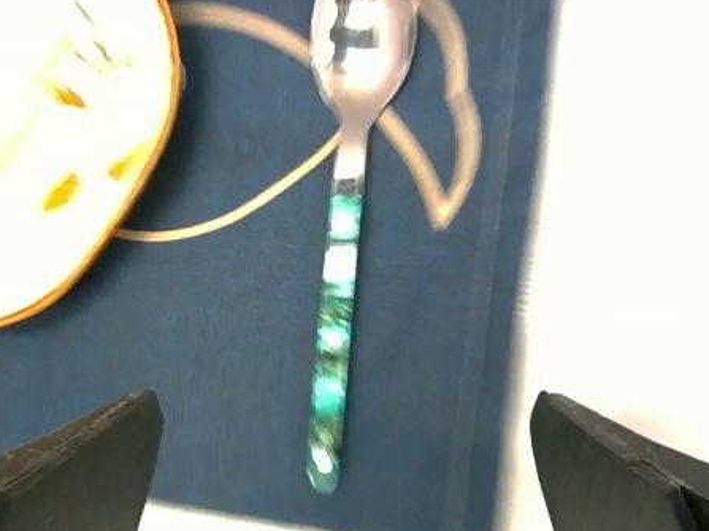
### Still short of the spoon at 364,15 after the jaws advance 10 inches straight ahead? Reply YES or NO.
NO

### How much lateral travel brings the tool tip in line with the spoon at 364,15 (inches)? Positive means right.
0.3

